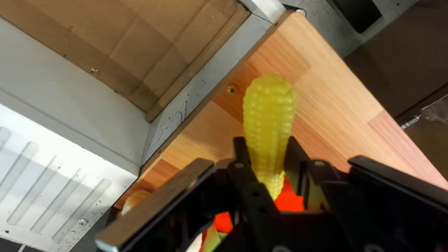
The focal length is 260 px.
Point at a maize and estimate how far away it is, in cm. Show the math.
Position in the image: (269, 115)
Endpoints: (243, 132), (288, 140)
Size in pixels = sqrt((288 - 243)^2 + (140 - 132)^2) = 46 px
Physical size: about 2.7 cm
Depth = focal length * physical size / size in pixels = 260 * 2.7 / 46 = 15.3 cm
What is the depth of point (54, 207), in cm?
20.7
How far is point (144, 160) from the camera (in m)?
0.21
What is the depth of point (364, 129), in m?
0.20
